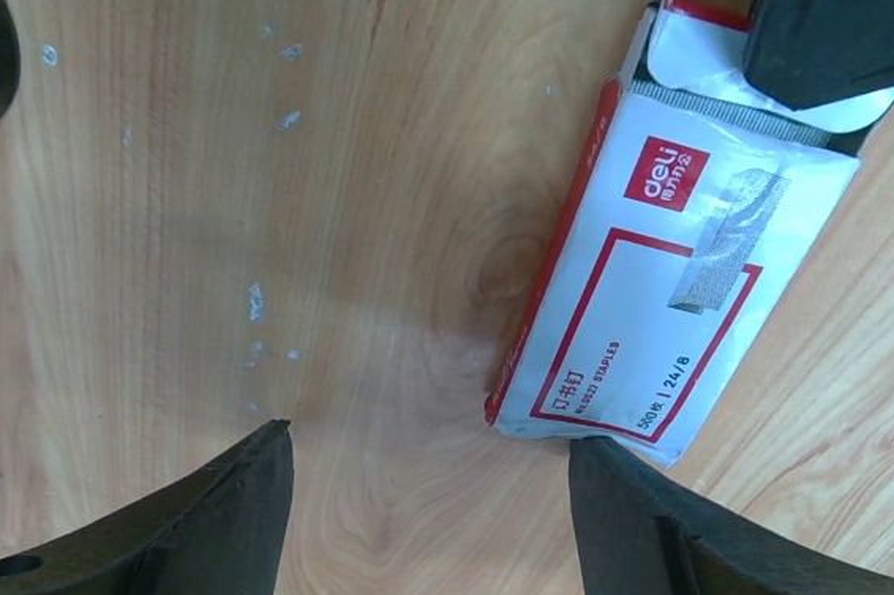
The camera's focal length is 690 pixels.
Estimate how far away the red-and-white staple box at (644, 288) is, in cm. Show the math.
Real size ≈ 6.9 cm
Endpoints: (564, 437), (753, 87)
Apparent size = √((753 − 564)² + (437 − 87)²) = 398 px
Depth = focal length × real size / apparent size = 690 × 6.9 / 398 = 12.0 cm
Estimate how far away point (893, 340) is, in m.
0.13
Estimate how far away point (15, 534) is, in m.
0.18
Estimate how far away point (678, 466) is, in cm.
15.4
